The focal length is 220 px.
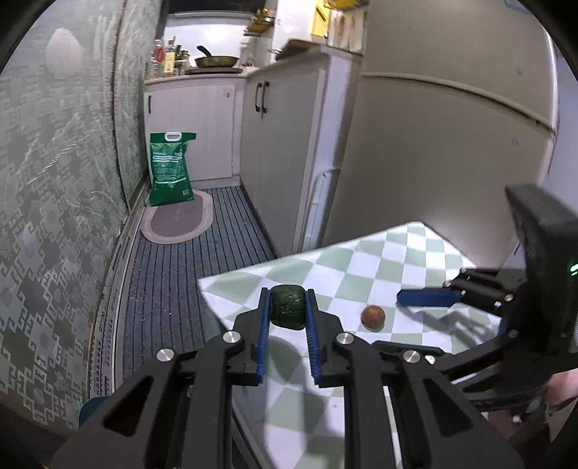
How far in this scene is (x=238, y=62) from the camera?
122.7 centimetres

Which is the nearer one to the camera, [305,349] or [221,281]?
[305,349]

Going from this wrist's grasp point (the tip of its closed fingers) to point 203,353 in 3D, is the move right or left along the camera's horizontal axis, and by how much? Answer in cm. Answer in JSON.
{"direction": "left", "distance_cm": 3.0}

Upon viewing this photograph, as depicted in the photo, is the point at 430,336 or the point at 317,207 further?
the point at 317,207

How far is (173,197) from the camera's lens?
1.119 m

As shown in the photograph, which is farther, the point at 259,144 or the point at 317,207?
the point at 259,144

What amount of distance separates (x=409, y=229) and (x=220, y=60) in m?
1.480

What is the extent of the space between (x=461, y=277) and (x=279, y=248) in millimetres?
670

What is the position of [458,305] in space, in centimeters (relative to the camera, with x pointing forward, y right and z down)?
(17.4, 18.1, 7.0)

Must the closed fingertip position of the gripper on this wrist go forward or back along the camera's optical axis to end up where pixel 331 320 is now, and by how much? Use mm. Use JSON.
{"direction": "back", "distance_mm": 38}

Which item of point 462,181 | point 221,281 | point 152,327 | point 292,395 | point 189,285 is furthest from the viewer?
point 189,285

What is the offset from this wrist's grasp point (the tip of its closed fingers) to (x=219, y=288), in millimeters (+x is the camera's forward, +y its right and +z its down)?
(33, -52, 3)

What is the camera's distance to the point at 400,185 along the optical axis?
34.1 cm

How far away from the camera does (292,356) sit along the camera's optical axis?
0.435ft

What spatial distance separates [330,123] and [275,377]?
0.513 metres

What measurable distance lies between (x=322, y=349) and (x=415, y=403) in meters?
0.040

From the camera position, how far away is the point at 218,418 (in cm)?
4.1

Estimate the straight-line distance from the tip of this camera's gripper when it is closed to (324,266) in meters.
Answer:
0.080

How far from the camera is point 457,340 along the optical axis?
137 mm

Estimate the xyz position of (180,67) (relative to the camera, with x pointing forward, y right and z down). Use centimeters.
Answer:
(90.7, -63.8, -102.1)

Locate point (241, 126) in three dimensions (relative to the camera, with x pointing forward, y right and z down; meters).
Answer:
(1.171, -0.267, -0.661)

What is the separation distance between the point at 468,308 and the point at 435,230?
0.487 ft

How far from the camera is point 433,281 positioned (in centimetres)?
20.3

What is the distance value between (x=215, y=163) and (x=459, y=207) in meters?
1.299

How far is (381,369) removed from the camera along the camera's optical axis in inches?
2.51

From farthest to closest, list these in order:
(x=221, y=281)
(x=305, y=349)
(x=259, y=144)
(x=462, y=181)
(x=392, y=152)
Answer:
(x=259, y=144) → (x=392, y=152) → (x=462, y=181) → (x=221, y=281) → (x=305, y=349)

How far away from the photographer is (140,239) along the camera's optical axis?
864mm
